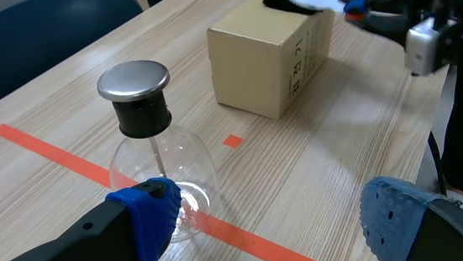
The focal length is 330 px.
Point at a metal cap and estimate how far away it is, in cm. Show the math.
Position in the image: (133, 81)
Endpoints: (98, 88), (168, 74)
Apparent span = √((168 − 98)² + (88 − 74)²) = 71 px
Physical span ≈ 4.7 cm
Distance from the camera = focal length × physical span / apparent span = 330 × 4.7 / 71 = 21.8 cm
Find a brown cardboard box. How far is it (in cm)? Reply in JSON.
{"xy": [267, 51], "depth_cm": 36.3}
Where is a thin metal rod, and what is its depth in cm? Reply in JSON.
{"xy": [151, 140], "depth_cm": 24.9}
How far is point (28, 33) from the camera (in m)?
0.583
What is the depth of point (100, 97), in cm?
48.7
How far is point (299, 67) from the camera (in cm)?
41.9
